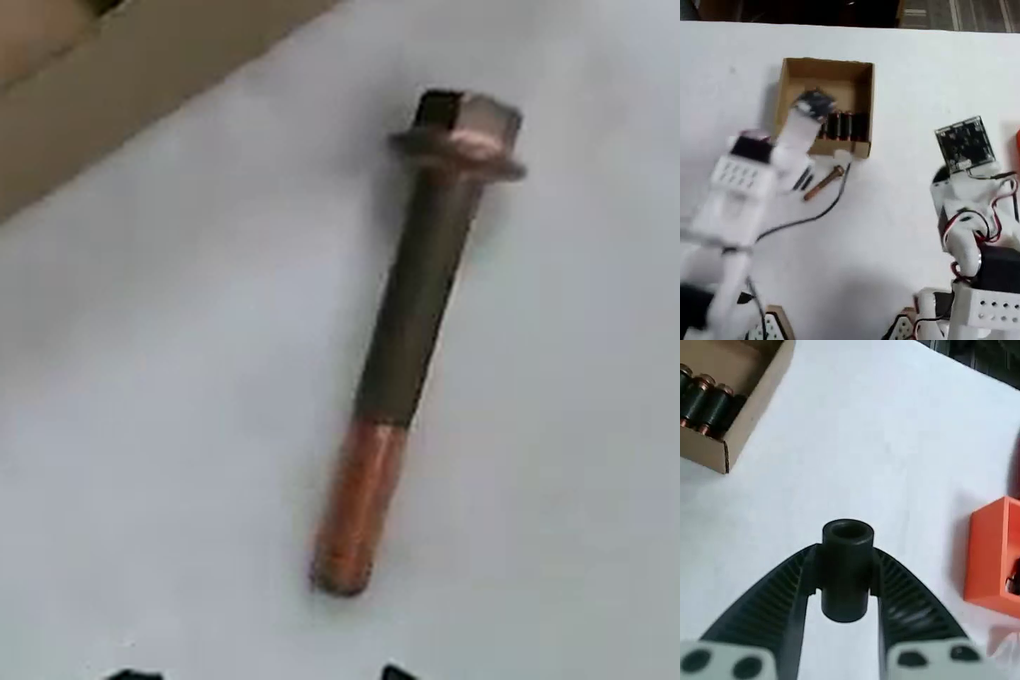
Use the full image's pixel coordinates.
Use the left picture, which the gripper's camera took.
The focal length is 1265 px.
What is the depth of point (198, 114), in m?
0.197
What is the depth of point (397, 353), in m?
0.189
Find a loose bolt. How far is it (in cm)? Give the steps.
Location: (419, 353)
Opposite edges: (323, 511), (483, 93)
Apparent size = √((483 − 323)² + (511 − 93)²) = 448 px
Physical size ≈ 6.6 cm
Distance = focal length × physical size ÷ apparent size = 1265 × 6.6 ÷ 448 = 18.6 cm
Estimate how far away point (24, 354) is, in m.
0.204
